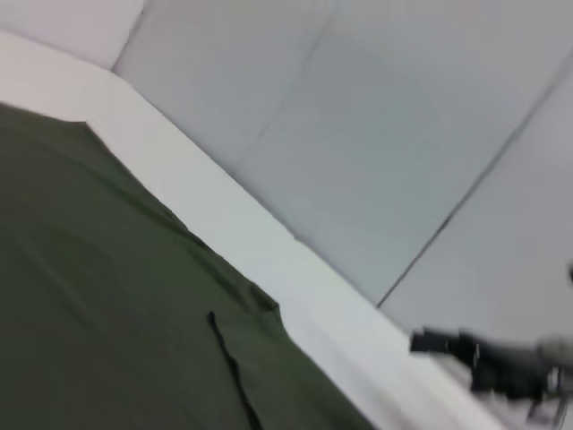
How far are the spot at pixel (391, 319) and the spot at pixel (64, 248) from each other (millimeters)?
approx 593mm
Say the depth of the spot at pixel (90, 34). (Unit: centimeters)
110.2cm or so.
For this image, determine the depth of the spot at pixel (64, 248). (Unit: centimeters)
Close to 48.2cm.
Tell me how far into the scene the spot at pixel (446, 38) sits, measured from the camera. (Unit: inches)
Approximately 35.1in.
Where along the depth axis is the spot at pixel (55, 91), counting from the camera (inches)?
Somewhere near 33.6in.
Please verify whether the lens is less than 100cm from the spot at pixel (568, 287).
Yes.
